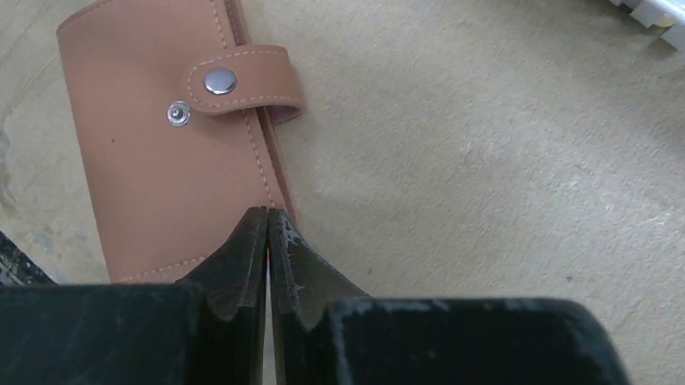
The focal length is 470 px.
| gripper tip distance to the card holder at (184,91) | 49 mm. |
